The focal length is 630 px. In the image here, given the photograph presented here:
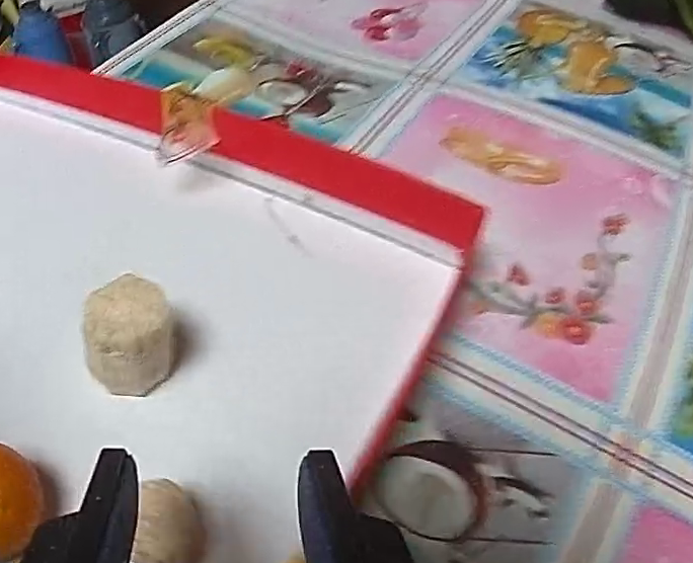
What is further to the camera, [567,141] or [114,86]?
[567,141]

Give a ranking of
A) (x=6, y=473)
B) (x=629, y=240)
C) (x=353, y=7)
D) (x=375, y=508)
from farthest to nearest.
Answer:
(x=353, y=7) > (x=629, y=240) > (x=375, y=508) > (x=6, y=473)

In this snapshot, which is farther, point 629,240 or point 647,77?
point 647,77

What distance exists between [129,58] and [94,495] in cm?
27.5

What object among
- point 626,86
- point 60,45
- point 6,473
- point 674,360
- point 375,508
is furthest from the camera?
point 60,45

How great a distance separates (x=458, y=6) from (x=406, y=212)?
0.22 m

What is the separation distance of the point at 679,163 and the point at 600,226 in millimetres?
72

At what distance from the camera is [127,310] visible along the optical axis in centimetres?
16.3

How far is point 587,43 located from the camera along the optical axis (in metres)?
0.34

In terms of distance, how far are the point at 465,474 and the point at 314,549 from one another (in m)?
0.08

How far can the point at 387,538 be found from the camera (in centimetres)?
9.5

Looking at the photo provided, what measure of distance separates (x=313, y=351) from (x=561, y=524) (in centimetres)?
9.1

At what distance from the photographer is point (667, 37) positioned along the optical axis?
351 millimetres

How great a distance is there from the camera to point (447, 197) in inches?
7.94

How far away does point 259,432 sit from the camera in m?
0.17

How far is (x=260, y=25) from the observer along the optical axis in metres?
0.34

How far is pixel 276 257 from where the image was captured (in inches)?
8.46

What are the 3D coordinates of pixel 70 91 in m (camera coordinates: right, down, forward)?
(-0.124, -0.090, 0.258)

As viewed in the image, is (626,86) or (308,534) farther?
(626,86)

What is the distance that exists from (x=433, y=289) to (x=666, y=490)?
0.10 metres

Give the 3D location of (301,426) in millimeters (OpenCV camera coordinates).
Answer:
(-12, 41, 173)

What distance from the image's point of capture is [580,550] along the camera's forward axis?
6.03 inches

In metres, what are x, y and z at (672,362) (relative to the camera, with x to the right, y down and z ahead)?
(0.114, 0.026, 0.194)
